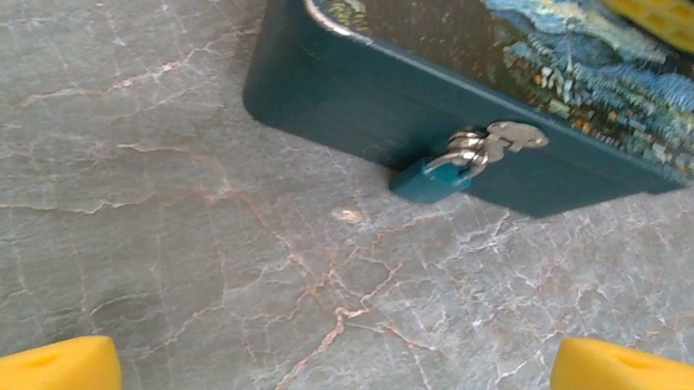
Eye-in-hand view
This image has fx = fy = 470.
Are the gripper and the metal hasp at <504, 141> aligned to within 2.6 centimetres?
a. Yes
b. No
b
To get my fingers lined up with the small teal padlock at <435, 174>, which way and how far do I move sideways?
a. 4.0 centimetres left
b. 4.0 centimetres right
b
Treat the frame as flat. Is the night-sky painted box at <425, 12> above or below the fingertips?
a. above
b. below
a
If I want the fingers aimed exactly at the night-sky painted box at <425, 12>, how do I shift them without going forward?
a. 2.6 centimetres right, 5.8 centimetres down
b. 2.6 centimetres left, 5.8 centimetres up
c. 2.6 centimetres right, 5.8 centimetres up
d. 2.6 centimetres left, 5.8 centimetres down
c
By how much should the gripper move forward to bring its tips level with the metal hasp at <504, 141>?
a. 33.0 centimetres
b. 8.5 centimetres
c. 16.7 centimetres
b
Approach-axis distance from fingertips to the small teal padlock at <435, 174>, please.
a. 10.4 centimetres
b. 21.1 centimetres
a
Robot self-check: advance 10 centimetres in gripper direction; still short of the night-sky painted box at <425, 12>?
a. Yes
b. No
b
